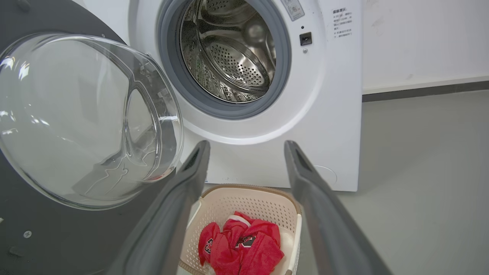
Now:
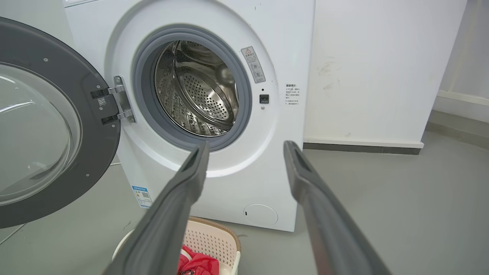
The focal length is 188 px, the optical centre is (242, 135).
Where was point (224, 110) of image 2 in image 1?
[258, 76]
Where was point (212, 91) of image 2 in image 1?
[242, 57]
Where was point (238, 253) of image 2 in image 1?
[299, 215]
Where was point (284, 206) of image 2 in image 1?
[343, 165]
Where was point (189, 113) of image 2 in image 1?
[223, 85]
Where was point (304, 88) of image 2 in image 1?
[358, 12]
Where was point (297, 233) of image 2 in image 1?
[360, 192]
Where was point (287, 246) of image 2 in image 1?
[351, 207]
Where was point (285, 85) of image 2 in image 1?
[332, 12]
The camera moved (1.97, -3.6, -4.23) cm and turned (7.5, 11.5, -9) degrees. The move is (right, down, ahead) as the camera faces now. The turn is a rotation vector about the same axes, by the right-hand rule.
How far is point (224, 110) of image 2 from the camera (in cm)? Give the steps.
Match in image 1: (258, 76)
Lens distortion: small
With the camera's turn undone = (258, 76) rotated by (-7.5, -11.5, 9) degrees = (227, 102)
Parallax in y = 102 − 110 = -8 px, too small to triangulate
Depth by eye ≈ 90.7 cm
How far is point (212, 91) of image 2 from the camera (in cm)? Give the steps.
Match in image 1: (242, 57)
Lens distortion: small
With the camera's turn undone = (242, 57) rotated by (-7.5, -11.5, 9) degrees = (215, 82)
Parallax in y = 82 − 91 = -9 px, too small to triangulate
Depth by eye ≈ 87.9 cm
